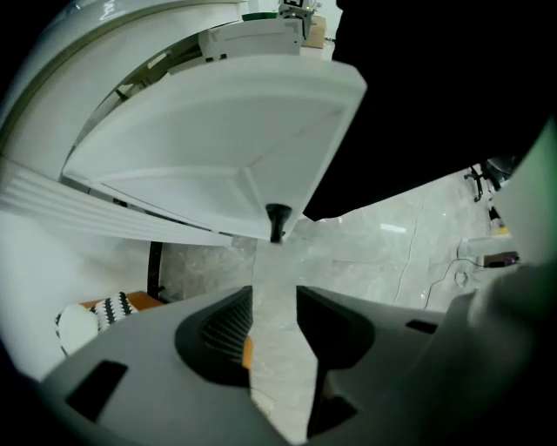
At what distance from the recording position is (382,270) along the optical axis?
0.630 metres

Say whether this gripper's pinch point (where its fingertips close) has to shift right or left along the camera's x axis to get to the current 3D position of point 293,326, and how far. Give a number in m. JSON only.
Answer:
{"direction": "right", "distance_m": 0.072}

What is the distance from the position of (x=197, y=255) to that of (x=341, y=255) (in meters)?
0.799

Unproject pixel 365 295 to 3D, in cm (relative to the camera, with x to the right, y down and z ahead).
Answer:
(51.1, 43.5, 63.2)

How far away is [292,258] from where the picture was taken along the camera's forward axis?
659mm

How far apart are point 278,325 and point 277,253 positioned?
1.376ft

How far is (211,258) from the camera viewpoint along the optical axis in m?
0.669

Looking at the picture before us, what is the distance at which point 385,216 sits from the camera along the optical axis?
66.7 cm

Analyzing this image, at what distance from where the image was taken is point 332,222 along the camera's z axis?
0.672 metres

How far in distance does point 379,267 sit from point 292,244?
532 mm

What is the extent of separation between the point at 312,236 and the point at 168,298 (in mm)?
1001

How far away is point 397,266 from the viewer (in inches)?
24.58

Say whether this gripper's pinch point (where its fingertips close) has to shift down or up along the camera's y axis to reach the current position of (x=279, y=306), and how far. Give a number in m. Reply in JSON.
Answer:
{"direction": "down", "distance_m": 0.396}

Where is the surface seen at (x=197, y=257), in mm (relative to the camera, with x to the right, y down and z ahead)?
(-467, 203, 672)

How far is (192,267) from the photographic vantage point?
2.188ft

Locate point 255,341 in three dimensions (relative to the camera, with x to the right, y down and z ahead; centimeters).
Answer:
(-14.1, 71.3, 61.4)

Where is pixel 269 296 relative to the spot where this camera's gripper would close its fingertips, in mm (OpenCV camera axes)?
(-60, 341, 530)

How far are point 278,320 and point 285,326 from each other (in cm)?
5.3

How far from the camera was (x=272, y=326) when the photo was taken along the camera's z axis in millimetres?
625

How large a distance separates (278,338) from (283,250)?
53.4 centimetres

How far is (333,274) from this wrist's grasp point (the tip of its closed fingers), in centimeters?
64.9

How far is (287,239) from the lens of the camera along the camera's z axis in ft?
2.198
